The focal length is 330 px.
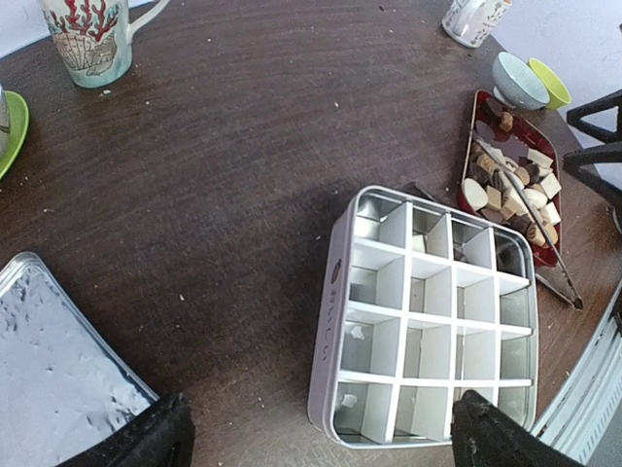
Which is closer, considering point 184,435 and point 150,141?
point 184,435

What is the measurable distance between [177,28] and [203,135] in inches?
7.56

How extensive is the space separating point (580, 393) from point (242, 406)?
0.399m

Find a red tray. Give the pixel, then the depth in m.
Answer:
(485, 105), 0.398 m

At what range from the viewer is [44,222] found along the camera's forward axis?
0.696ft

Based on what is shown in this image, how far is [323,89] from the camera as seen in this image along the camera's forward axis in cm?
34.0

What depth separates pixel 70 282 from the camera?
0.205 metres

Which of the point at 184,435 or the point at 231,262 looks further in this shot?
the point at 231,262

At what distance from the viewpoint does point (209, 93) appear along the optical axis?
300 millimetres

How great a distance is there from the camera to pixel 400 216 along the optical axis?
251mm

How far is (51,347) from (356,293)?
0.248 m

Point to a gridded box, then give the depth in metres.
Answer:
[427, 321], 0.220 metres

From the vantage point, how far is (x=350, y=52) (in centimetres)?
38.2

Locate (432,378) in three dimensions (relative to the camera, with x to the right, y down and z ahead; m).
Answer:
(0.086, 0.102, 0.223)

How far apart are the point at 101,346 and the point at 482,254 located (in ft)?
1.038

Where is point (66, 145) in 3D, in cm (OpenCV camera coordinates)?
(-24.3, -9.4, 24.0)

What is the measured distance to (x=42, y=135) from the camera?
0.771ft

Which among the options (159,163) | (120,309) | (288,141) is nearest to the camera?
(120,309)

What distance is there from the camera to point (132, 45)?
301mm
